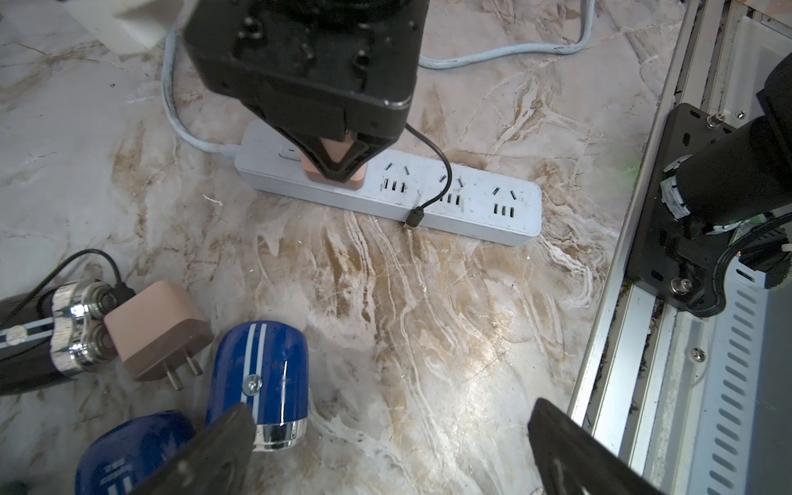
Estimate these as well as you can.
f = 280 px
Sweeping your eyes left to right across the picture, which one do you see second, the black plug at pixel (416, 213) or the blue shaver at pixel (260, 375)?
=> the black plug
If the blue shaver at pixel (260, 375) and the black plug at pixel (416, 213) traded places, would the blue shaver at pixel (260, 375) end up to the right or left of the black plug at pixel (416, 213)?
=> right
Taking the top-left corner as the origin, which would have the maximum y pixel coordinate, the black plug at pixel (416, 213) or the blue shaver at pixel (260, 375)?
=> the blue shaver
